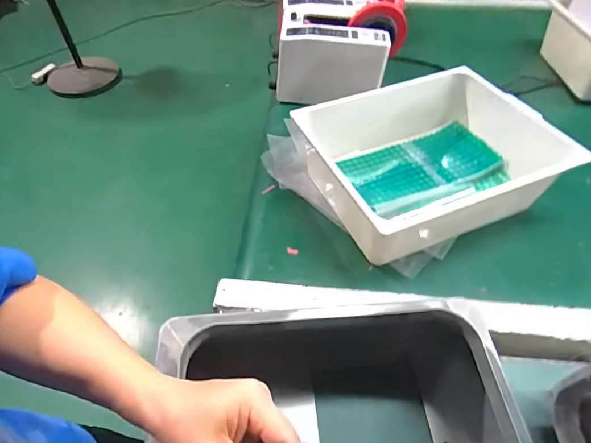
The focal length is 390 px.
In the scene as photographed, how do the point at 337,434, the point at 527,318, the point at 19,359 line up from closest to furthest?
the point at 19,359 → the point at 337,434 → the point at 527,318

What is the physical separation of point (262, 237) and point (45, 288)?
14.03 inches

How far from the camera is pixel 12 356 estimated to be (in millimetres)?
268

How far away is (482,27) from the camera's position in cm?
108.4

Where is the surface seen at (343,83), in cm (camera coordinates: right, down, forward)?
(9.6, -27.3, 79.5)

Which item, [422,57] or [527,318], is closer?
[527,318]

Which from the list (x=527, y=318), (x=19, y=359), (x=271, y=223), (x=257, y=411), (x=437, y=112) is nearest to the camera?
(x=257, y=411)

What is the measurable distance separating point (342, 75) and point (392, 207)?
29.8 cm

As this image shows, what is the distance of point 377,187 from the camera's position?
68.0 cm

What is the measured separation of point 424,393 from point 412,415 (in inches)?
1.18

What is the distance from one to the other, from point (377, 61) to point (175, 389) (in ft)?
2.324

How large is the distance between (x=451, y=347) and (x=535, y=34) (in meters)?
1.071

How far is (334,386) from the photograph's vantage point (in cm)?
47.5

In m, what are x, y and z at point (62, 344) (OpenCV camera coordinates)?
(-0.162, 0.086, 0.266)

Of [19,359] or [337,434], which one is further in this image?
[337,434]

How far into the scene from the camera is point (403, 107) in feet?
2.414

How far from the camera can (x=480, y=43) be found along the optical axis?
44.06 inches

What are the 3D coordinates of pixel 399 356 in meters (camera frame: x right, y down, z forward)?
(0.125, 0.164, 0.475)

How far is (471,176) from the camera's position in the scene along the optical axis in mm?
705

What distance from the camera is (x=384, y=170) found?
28.17 inches

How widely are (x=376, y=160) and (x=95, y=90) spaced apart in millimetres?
2176

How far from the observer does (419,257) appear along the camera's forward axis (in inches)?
23.67

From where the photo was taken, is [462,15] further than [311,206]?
Yes
